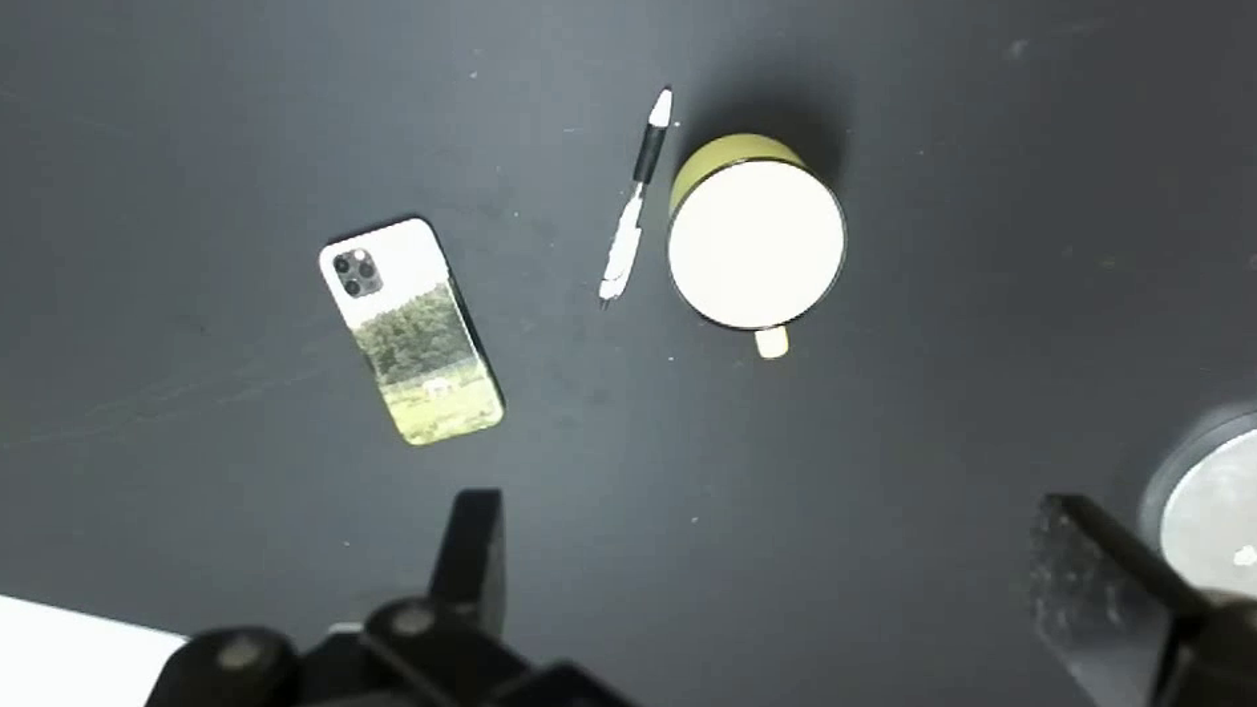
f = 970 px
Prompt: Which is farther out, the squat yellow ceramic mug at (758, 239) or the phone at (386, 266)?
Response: The phone is more distant.

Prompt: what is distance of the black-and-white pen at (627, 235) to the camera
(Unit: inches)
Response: It's 23.8 in away.

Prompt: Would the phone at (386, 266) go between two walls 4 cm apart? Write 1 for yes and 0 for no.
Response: 0

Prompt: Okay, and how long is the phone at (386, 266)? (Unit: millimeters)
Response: Estimated 151 mm.

